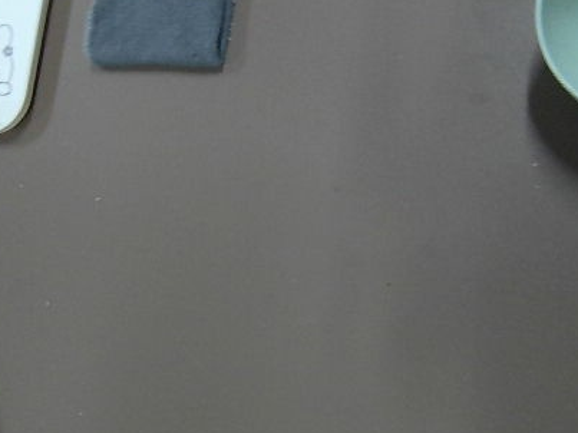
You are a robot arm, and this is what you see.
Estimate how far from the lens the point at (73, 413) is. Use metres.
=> Depth: 0.517 m.
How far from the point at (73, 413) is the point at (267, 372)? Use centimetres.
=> Estimated: 16.9 cm.
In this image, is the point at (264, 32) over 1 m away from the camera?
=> Nope.
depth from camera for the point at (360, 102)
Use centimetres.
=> 46.1 cm, roughly.
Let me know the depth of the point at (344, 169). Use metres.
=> Roughly 0.458 m.
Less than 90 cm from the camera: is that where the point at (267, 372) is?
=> Yep.
